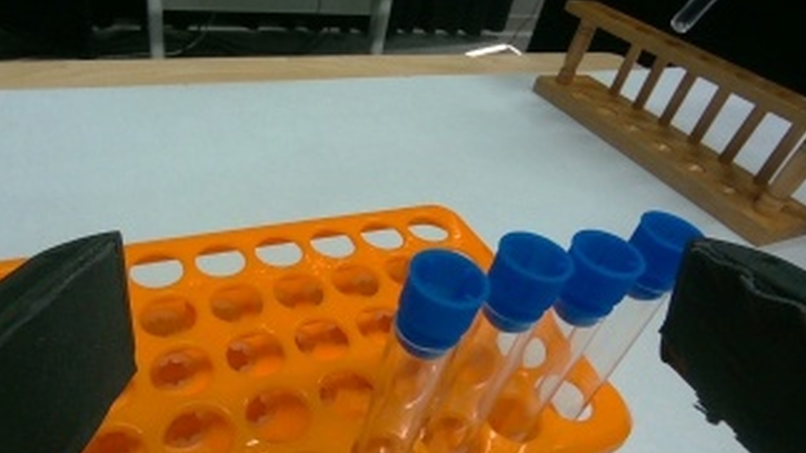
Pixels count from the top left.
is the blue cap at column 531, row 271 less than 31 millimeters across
Yes
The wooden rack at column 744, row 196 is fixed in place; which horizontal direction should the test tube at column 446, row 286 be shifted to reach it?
Right
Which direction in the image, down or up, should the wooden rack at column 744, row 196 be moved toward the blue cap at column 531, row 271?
Down
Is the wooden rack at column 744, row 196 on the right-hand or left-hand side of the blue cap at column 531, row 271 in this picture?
Right
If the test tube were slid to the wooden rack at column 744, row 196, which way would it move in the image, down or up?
Up
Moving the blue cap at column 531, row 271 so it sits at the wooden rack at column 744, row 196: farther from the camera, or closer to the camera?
Farther
